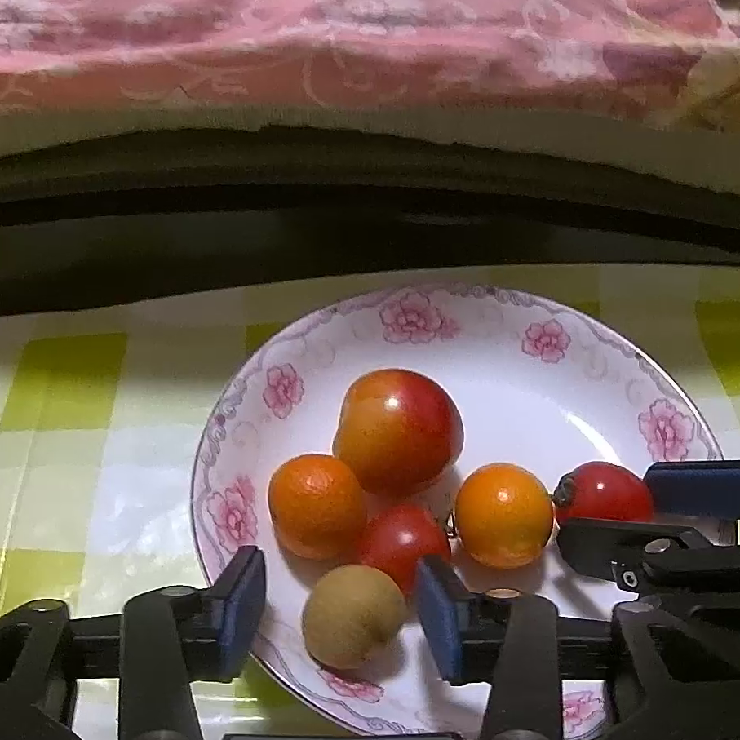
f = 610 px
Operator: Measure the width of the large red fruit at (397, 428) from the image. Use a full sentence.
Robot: A grasp on the large red fruit at (397, 428) requires a jaw opening of about 39 mm.
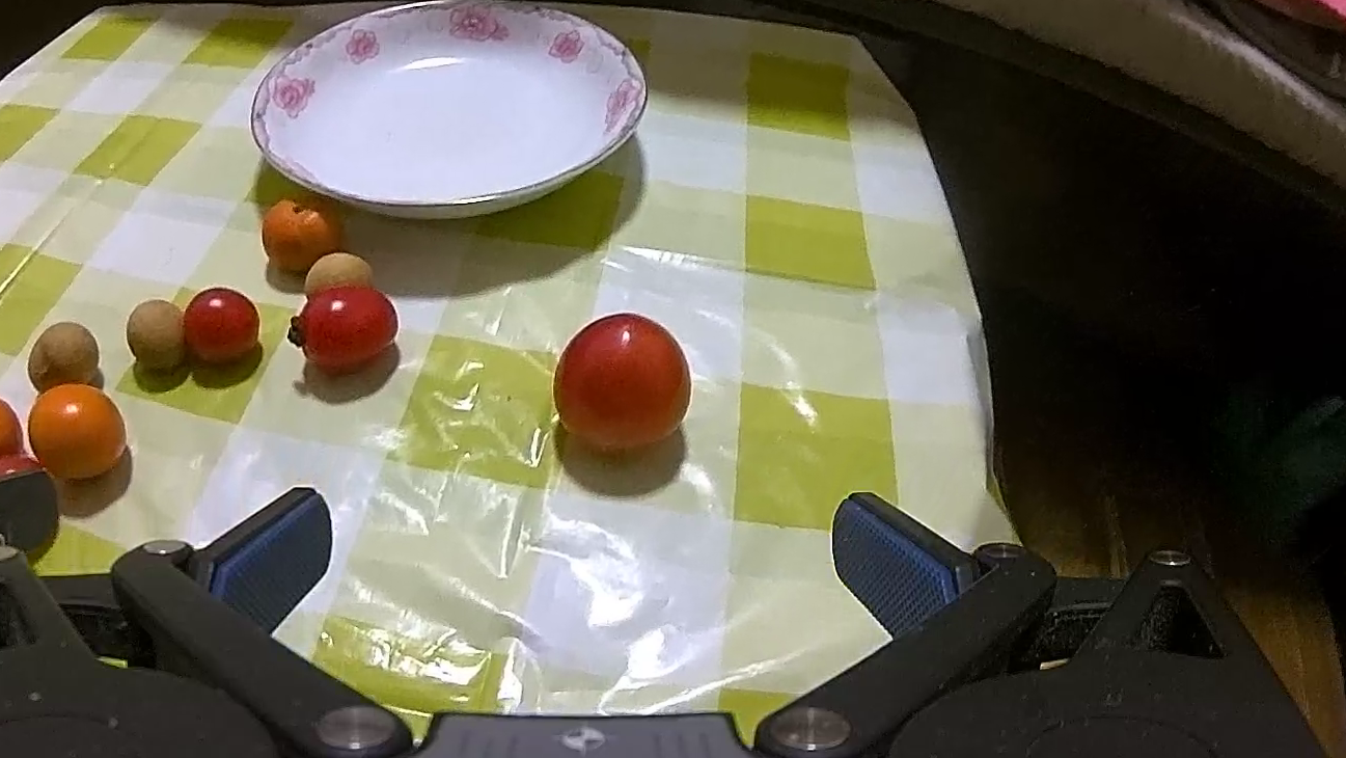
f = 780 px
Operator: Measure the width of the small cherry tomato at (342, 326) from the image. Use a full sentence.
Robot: A grasp on the small cherry tomato at (342, 326) requires a jaw opening of about 34 mm.
